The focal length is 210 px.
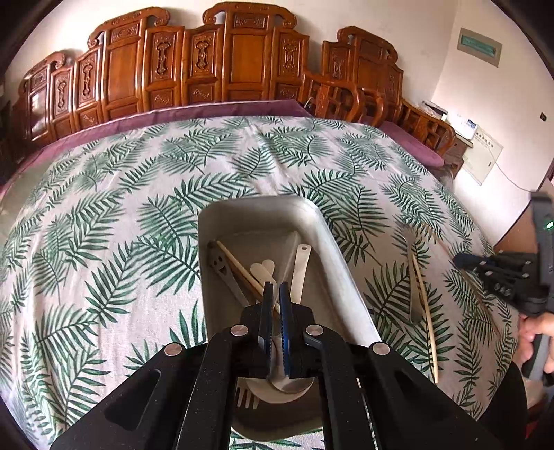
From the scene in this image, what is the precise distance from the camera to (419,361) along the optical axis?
16.8cm

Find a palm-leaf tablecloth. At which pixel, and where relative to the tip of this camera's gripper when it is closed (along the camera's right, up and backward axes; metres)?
(104, 214), offset (-0.254, 0.066, -0.108)

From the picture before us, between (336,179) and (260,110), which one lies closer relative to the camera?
(336,179)

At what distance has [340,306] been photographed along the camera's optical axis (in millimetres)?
193

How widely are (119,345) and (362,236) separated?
0.322 meters

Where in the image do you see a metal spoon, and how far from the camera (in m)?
(288, 384), 0.130 m

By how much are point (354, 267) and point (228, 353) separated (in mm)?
211

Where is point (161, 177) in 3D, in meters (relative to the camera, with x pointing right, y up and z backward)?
(-0.190, 0.097, -0.307)

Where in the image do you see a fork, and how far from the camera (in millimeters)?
(247, 395), 128 millimeters

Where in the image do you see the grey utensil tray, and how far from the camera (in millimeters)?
[340, 277], 185 millimeters

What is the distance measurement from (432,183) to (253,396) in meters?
0.621

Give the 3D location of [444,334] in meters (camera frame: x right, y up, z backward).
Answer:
(0.219, -0.129, -0.191)

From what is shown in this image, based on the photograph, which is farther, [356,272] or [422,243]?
[422,243]

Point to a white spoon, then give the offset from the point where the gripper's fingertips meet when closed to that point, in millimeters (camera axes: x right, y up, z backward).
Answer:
(299, 274), offset (22, -2, -69)

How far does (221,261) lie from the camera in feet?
0.721

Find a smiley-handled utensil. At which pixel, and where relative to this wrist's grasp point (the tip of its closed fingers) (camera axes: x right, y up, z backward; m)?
[222, 269], offset (-0.056, -0.001, -0.084)

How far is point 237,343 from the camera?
0.072 meters

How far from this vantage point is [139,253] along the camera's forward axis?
0.696 ft

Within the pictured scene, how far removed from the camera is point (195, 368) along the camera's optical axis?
0.065 meters

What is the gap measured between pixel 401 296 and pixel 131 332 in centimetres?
30.3

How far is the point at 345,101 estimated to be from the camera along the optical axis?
0.729m

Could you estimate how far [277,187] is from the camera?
32.1 centimetres
